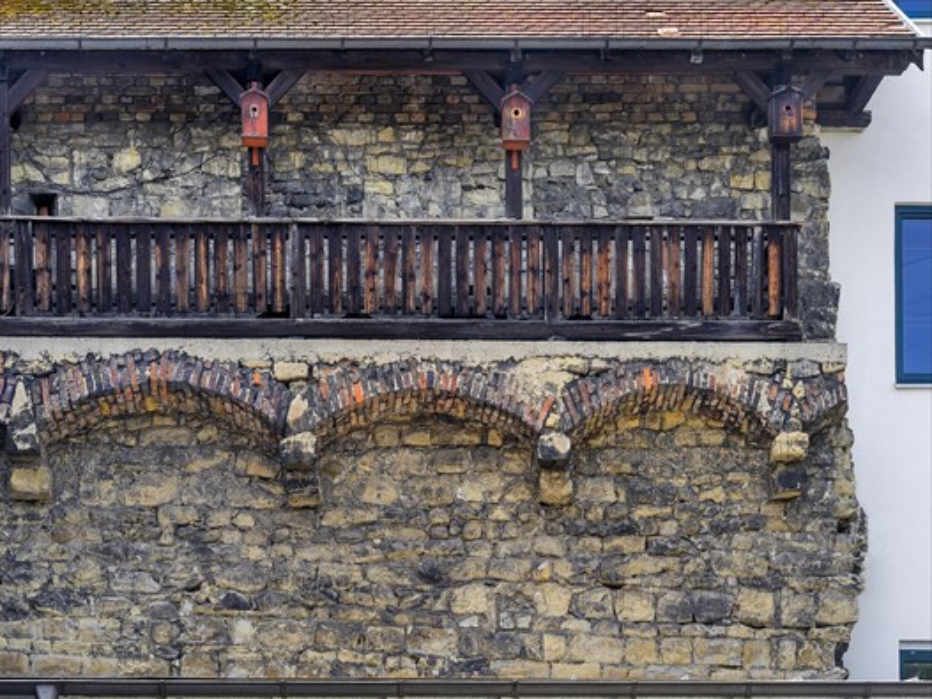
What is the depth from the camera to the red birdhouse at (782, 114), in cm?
1904.7
